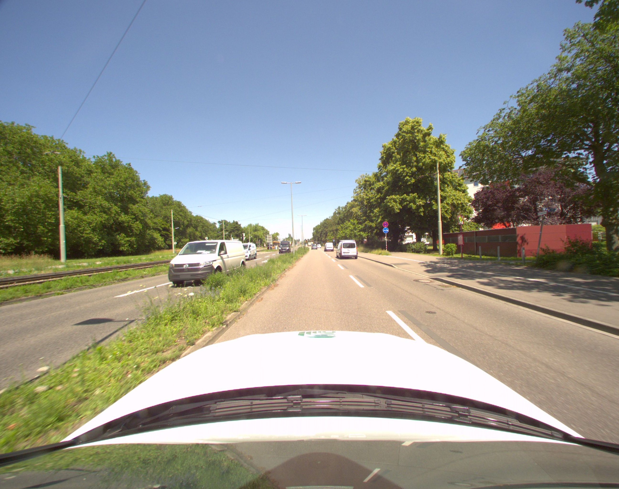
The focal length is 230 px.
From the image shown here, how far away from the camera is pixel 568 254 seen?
9441 millimetres

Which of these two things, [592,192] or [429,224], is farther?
[429,224]

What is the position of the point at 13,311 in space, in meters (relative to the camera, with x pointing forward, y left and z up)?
(6.60, 8.57, -1.92)

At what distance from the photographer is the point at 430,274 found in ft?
34.8

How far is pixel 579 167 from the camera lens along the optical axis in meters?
9.99

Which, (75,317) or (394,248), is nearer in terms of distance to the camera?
(75,317)

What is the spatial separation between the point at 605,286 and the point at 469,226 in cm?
3024

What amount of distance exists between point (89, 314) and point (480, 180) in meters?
16.3

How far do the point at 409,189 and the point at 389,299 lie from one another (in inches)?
978

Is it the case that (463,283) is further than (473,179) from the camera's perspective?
No

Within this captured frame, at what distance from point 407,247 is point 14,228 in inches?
2278

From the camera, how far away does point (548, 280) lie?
752cm

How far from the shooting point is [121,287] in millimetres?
10194

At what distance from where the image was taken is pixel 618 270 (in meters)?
7.71

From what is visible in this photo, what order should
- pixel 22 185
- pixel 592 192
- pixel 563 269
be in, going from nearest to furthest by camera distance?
1. pixel 563 269
2. pixel 592 192
3. pixel 22 185

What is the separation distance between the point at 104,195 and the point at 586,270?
64056 millimetres

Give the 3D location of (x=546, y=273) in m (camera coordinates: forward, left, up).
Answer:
(8.67, -8.73, -1.14)

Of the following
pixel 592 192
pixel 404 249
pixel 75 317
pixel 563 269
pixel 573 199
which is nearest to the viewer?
pixel 75 317

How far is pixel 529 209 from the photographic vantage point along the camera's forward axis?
27353 mm

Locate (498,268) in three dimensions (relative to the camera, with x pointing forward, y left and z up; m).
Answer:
(10.93, -8.71, -1.18)

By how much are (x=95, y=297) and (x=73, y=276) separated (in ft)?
13.1

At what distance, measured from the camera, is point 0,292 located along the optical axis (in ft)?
26.0

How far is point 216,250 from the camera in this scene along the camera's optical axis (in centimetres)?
1083
